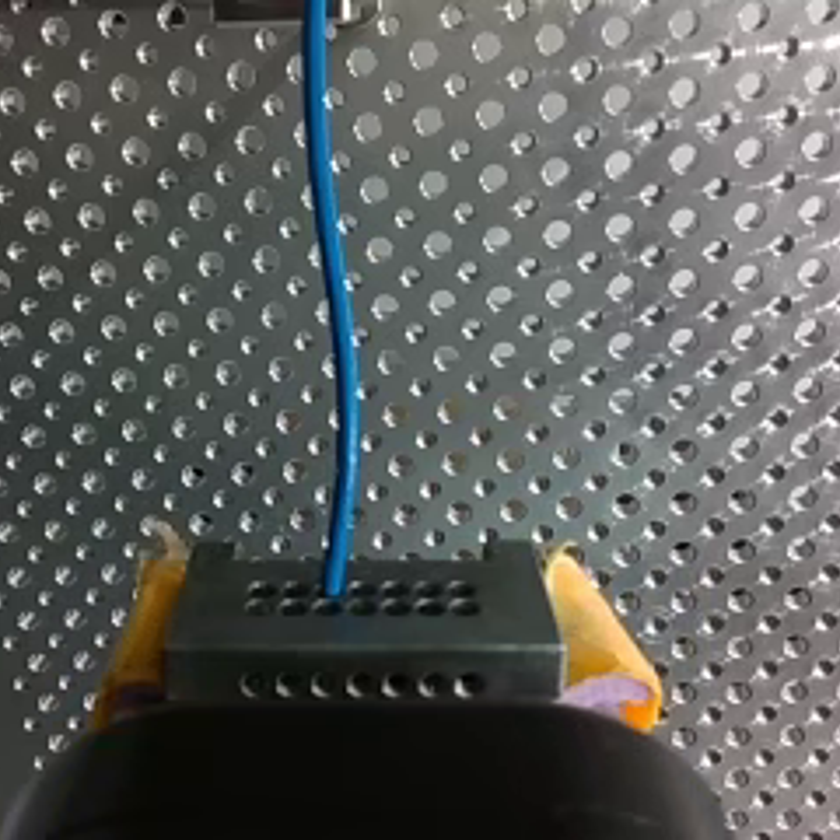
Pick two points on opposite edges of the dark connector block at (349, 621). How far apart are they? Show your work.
Physical size: about 3.9 cm
Edges: (169, 623), (554, 619)
Apparent size = sqrt((554 - 169)^2 + (623 - 619)^2) = 385 px
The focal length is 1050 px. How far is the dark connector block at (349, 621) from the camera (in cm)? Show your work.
Depth = focal length * physical size / apparent size = 1050 * 3.9 / 385 = 10.6 cm
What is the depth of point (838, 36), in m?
0.319
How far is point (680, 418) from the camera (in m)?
0.369
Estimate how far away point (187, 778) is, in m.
0.079
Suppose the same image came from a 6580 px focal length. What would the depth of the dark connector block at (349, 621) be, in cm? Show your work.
Depth = focal length * physical size / apparent size = 6580 * 3.9 / 385 = 66.7 cm
